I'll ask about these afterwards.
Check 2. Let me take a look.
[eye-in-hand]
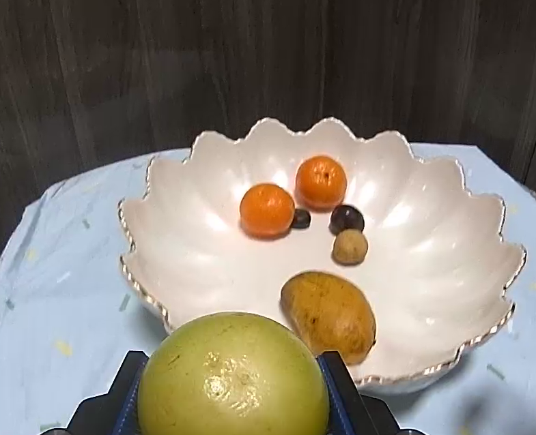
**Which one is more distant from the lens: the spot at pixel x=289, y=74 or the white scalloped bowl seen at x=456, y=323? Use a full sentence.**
Comparing the spot at pixel x=289, y=74 with the white scalloped bowl seen at x=456, y=323, the object at greater depth is the spot at pixel x=289, y=74.

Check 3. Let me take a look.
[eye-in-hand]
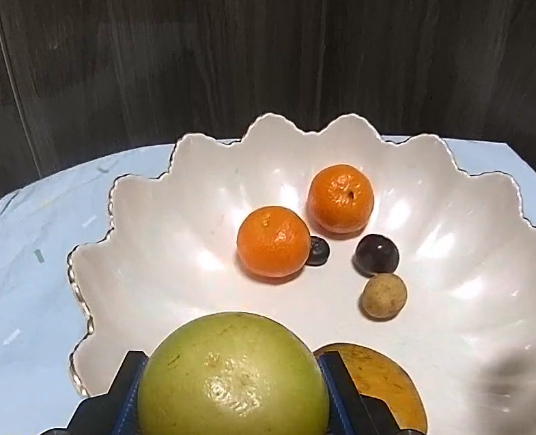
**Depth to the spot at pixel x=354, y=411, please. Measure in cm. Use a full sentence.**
From the lens, the spot at pixel x=354, y=411 is about 8.2 cm away.

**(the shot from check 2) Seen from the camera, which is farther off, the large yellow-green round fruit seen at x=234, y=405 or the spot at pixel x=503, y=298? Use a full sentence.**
Between the large yellow-green round fruit seen at x=234, y=405 and the spot at pixel x=503, y=298, the object deeper in the scene is the spot at pixel x=503, y=298.

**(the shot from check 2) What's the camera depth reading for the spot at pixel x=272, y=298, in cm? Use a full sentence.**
The spot at pixel x=272, y=298 has a depth from the camera of 29.9 cm.

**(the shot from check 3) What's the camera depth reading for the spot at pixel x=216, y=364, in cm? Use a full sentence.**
The range from the camera to the spot at pixel x=216, y=364 is 8.1 cm.

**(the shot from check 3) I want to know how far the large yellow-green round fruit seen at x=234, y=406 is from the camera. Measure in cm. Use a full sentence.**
The large yellow-green round fruit seen at x=234, y=406 is at a depth of 7.6 cm.

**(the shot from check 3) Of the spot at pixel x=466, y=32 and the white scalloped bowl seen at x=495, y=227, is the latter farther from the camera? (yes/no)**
No

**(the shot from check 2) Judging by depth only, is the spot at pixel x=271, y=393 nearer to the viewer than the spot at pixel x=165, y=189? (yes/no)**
Yes

